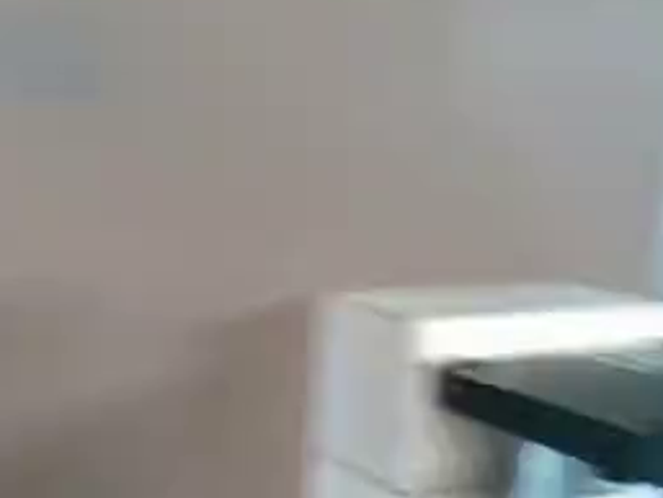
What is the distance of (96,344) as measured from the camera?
55.2 cm

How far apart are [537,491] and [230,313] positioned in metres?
0.201

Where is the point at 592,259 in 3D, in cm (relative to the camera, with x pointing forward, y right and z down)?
(74.8, 17.9, 1.0)

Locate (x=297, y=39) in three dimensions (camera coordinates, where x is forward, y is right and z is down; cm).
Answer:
(60.3, -2.1, -11.8)

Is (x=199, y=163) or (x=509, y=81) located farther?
(x=509, y=81)

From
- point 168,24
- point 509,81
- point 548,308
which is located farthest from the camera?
point 509,81

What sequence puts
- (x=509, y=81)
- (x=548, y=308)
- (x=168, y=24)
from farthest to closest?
1. (x=509, y=81)
2. (x=548, y=308)
3. (x=168, y=24)

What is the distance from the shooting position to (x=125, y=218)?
1.818ft

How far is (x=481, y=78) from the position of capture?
0.677 metres

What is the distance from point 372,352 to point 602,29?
0.937 ft

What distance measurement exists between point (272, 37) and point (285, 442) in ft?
0.797

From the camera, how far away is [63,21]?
0.526 m

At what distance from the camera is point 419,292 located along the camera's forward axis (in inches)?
25.78

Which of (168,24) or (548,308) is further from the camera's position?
(548,308)

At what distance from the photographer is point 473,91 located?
67.5 centimetres

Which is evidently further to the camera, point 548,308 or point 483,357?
point 548,308

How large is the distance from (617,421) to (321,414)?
0.223m

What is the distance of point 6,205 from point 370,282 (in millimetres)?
239

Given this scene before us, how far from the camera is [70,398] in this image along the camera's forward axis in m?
0.546

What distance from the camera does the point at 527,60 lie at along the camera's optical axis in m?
0.695

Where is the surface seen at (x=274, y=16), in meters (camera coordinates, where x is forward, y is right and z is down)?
(0.593, -0.034, -0.130)

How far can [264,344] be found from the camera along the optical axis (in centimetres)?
61.2

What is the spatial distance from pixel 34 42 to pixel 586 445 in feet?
1.097
